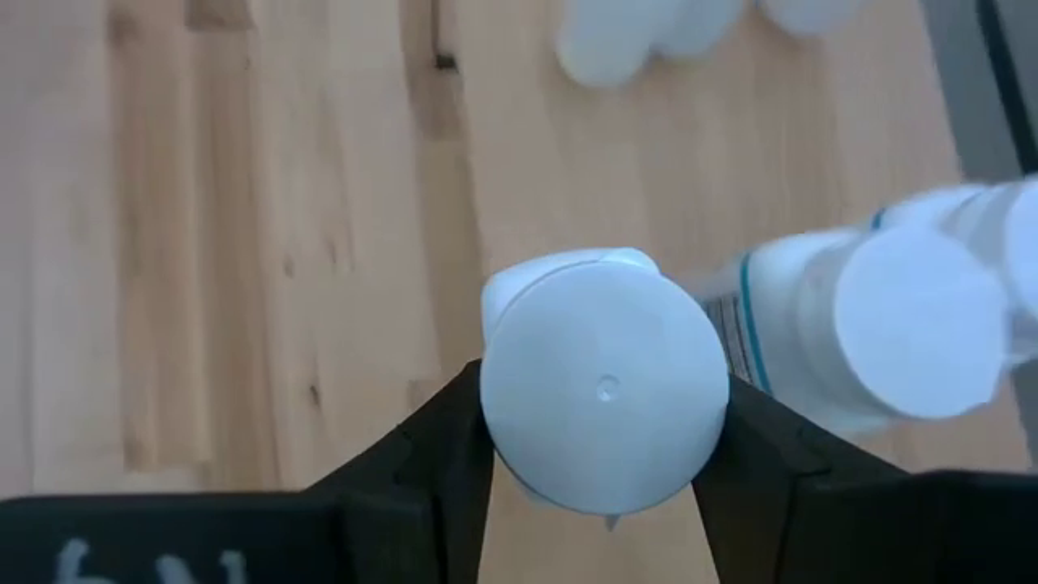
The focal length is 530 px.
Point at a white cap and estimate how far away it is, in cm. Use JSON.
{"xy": [604, 378], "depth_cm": 8.4}
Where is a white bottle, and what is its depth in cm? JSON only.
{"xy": [860, 322], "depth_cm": 10.5}
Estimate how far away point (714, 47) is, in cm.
20.7
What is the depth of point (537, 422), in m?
0.08
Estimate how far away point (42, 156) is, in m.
0.30
